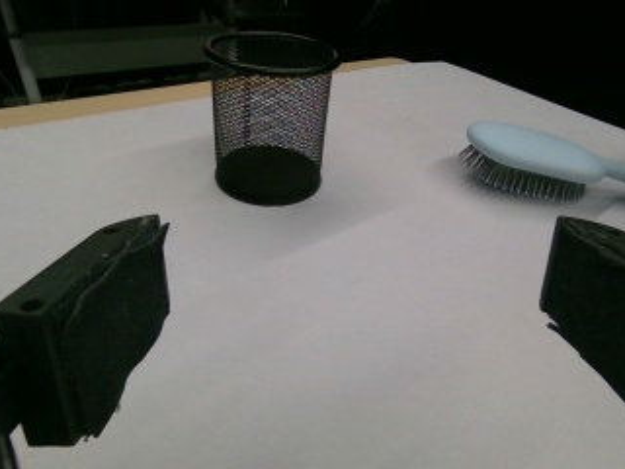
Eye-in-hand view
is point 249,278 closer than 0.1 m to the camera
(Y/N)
N.
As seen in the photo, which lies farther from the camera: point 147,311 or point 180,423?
Point 180,423.
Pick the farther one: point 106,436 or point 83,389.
Point 106,436.
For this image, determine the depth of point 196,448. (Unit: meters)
About 0.173 m.
